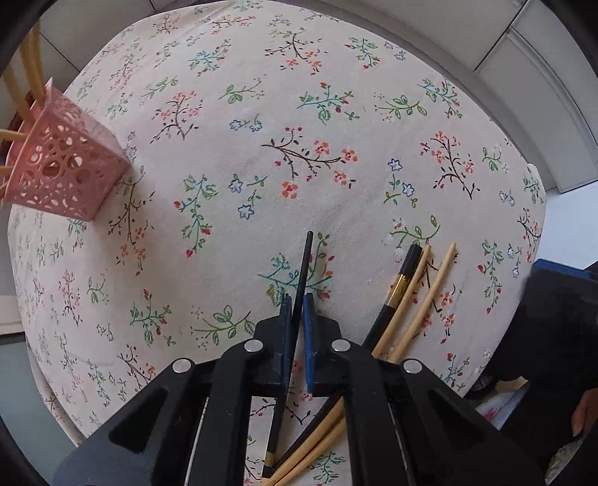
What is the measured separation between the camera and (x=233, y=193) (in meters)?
0.14

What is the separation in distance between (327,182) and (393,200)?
4.4 cm

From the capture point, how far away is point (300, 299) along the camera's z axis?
0.13 meters

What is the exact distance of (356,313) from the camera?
13.0cm

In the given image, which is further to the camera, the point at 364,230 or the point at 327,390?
the point at 364,230

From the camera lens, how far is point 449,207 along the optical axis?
0.442 feet

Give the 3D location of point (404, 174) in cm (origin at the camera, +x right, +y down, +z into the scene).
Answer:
(7.0, -4.7, 13.7)

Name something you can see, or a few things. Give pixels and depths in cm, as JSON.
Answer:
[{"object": "cream tablecloth", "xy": [261, 123], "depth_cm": 14.3}, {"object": "black chopstick", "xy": [303, 277], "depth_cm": 12.9}]

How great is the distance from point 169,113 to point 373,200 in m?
0.17

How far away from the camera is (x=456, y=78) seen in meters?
0.15

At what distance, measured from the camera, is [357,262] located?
13.3cm

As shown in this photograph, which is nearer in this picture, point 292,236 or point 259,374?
point 259,374

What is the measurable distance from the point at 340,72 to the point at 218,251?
166 millimetres

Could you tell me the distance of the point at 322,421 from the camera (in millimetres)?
119

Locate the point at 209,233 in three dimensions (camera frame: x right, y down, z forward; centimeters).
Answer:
(-5.6, -0.7, 13.7)

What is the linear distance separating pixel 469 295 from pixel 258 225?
6.00 inches

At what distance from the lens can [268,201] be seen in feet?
0.45

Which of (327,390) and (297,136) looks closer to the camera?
(327,390)
